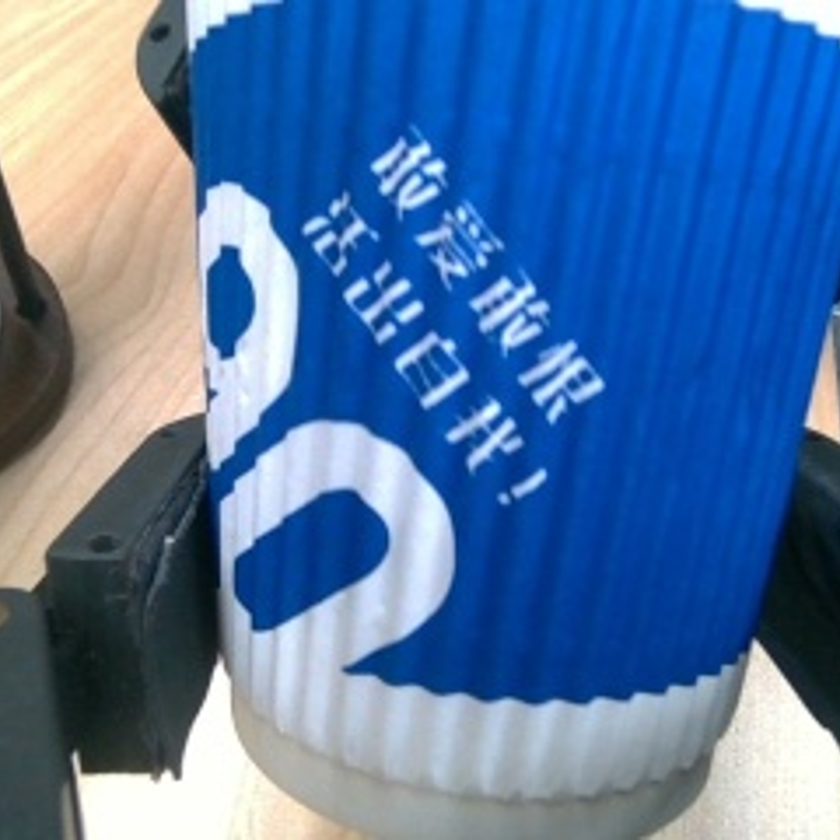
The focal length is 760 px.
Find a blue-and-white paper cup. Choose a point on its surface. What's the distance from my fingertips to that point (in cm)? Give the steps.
Where the fingertips would meet: pixel (464, 470), depth ≈ 11.4 cm
Blue-and-white paper cup: pixel (530, 183), depth ≈ 4.9 cm
Forward = object depth - fingertip depth = 4.9 - 11.4 = -6.5 cm
Right of the fingertips ≈ -0.1 cm
Down from the fingertips ≈ -2.3 cm
Distance = √(forward² + right² + down²) = √((-6.5)² + (-0.1)² + (-2.3)²) = 6.9 cm
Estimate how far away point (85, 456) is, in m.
0.207
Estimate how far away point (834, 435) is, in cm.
24.5
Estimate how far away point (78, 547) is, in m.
0.067
